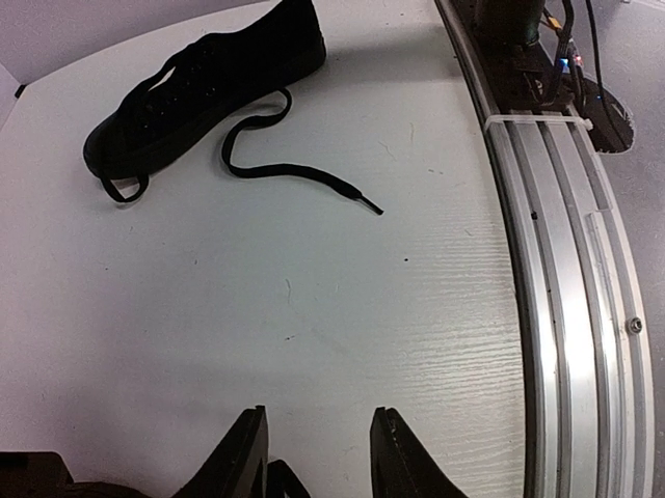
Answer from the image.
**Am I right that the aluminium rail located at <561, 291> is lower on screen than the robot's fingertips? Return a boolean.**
False.

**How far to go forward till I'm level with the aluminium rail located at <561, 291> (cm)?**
Still 9.6 centimeters.

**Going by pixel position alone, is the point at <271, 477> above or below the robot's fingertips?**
The point at <271, 477> appears below the robot's fingertips in the image.

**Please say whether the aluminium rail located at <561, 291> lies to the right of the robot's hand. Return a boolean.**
True

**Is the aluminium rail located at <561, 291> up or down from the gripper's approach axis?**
Go down.

